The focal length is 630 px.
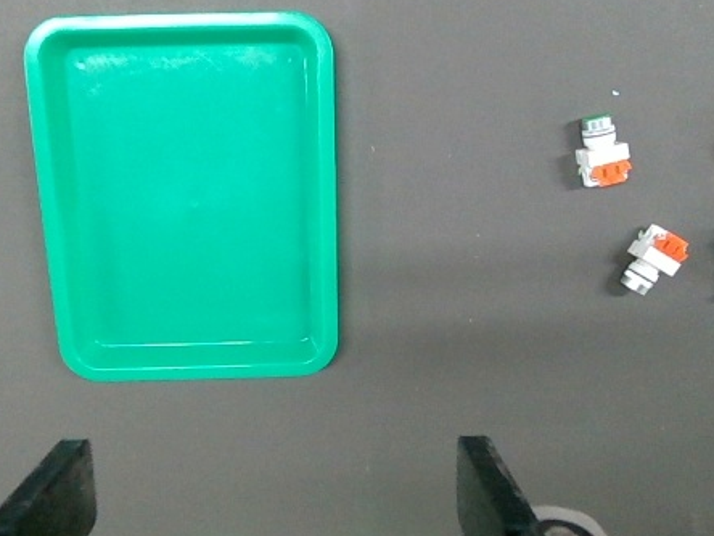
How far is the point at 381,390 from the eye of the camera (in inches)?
25.32

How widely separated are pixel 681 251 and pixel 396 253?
266 mm

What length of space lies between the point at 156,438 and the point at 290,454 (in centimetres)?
13.9

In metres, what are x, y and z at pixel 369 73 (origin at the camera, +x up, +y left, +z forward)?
(0.176, -0.010, 0.558)

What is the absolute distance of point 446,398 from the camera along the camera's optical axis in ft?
2.137

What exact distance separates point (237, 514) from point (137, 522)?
107 mm

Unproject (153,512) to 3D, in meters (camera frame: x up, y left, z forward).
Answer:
(-0.261, 0.218, 0.660)

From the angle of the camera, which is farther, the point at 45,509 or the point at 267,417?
the point at 267,417

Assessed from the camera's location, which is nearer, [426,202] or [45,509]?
[45,509]

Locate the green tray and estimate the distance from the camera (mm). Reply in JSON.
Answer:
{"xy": [184, 198], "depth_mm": 573}

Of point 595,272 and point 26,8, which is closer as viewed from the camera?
point 26,8

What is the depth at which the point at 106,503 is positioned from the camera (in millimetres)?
653

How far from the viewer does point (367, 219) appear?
59.4cm

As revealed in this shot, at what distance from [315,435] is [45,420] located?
27.8 cm

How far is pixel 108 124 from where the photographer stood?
549mm

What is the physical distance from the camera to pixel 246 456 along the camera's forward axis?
651 mm

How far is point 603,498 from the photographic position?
699mm

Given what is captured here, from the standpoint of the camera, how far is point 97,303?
1.940ft
